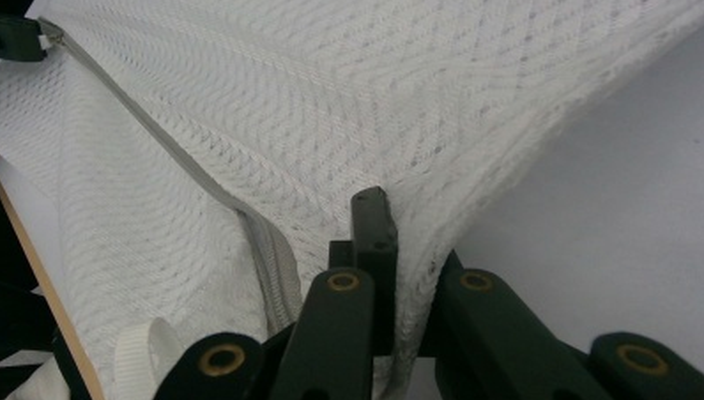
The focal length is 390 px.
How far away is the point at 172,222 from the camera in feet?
0.581

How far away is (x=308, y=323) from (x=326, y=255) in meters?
0.059

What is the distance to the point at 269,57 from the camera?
173 mm

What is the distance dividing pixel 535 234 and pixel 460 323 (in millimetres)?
63

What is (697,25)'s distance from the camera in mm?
88

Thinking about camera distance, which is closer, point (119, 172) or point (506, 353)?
point (506, 353)

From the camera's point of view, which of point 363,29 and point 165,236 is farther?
point 165,236

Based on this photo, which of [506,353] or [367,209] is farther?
[367,209]

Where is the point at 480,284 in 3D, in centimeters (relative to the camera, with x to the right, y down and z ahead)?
(2.4, 1.5, 7.1)

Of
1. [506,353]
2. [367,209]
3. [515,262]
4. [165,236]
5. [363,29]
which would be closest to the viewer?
[506,353]

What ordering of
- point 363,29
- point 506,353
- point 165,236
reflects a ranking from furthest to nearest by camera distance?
point 165,236, point 363,29, point 506,353

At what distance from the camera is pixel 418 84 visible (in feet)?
0.402

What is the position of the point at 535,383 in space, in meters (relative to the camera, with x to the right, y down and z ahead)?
(0.023, 0.023, 0.047)

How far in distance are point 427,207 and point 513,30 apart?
0.205 feet

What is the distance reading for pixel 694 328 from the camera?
3.63 inches

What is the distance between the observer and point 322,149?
0.453 feet

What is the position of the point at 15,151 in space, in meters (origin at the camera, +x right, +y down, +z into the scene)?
(-0.227, -0.033, 0.258)

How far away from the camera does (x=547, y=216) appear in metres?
0.112

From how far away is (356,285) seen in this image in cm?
7.0

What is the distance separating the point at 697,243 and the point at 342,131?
0.343 feet

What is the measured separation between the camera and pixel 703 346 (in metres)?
0.091

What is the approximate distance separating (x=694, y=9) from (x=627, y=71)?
0.023 metres

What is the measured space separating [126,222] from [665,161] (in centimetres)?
21.5
